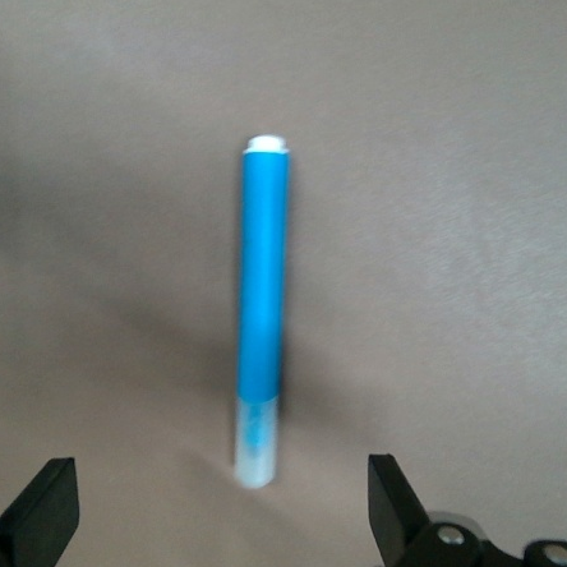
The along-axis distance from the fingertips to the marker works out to two centimetres.
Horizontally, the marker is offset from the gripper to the right.
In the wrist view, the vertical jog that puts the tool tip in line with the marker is five centimetres up.
